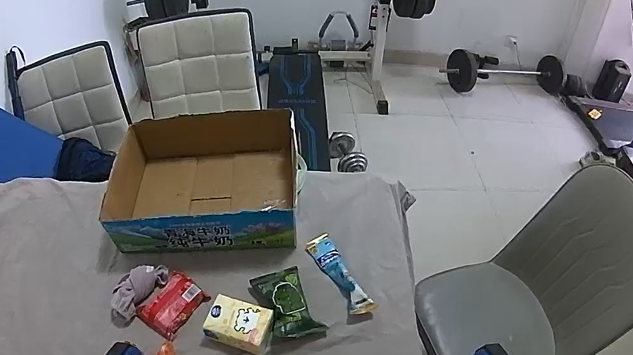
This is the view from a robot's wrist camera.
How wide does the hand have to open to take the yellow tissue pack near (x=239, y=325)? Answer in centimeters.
7.2
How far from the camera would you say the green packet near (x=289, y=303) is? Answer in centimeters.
59.1
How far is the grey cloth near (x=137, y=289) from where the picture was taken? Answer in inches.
23.6
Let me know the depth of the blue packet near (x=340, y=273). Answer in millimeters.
639
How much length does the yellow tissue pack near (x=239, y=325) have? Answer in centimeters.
10.4
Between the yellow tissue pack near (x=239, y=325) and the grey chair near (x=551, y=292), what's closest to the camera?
yellow tissue pack
